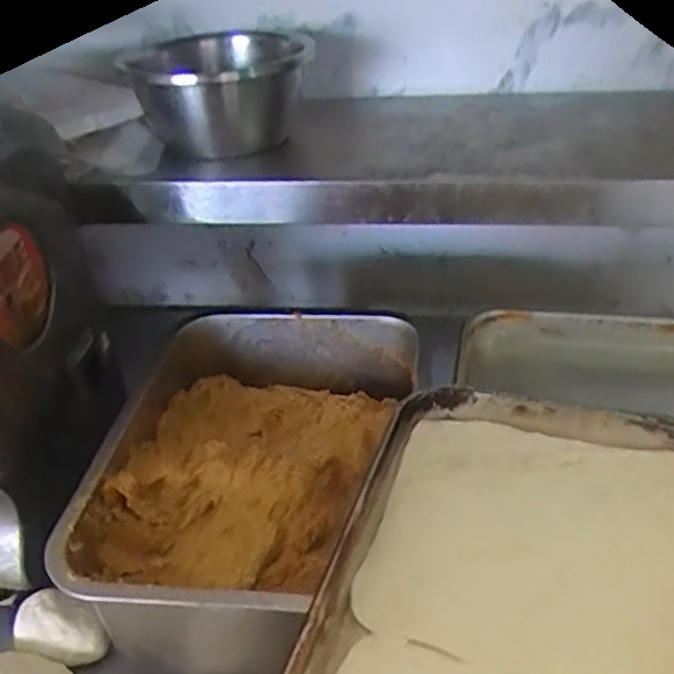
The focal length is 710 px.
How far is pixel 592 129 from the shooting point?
0.739 meters

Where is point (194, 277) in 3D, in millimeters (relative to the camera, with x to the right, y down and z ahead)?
(-212, -89, 1062)

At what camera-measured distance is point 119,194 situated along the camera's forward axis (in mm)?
698

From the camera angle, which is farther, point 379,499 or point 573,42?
point 573,42

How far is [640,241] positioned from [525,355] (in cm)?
37.4

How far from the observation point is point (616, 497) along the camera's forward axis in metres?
0.463

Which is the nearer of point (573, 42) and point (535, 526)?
point (535, 526)

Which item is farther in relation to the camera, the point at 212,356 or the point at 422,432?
the point at 212,356

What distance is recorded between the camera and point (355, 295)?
106.7 cm

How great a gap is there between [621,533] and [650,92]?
1.977 ft

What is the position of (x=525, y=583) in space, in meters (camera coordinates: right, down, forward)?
(0.109, 0.143, 0.413)

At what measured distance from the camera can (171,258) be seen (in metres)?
0.979

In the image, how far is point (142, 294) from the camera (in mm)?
1022

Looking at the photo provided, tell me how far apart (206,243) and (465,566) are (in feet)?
2.197

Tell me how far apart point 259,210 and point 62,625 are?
1.309 feet

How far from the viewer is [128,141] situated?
74.3cm

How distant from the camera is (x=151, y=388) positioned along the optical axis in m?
0.667

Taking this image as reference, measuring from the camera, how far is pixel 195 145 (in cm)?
75.0

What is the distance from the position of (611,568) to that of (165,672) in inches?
13.25

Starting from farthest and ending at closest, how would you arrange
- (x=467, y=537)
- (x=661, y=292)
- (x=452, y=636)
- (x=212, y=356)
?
(x=661, y=292), (x=212, y=356), (x=467, y=537), (x=452, y=636)

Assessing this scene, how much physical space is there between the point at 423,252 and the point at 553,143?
0.310 metres

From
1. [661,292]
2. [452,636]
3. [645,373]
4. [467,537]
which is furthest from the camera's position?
[661,292]

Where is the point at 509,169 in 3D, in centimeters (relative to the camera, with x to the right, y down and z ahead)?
(15.9, -15.5, 65.8)
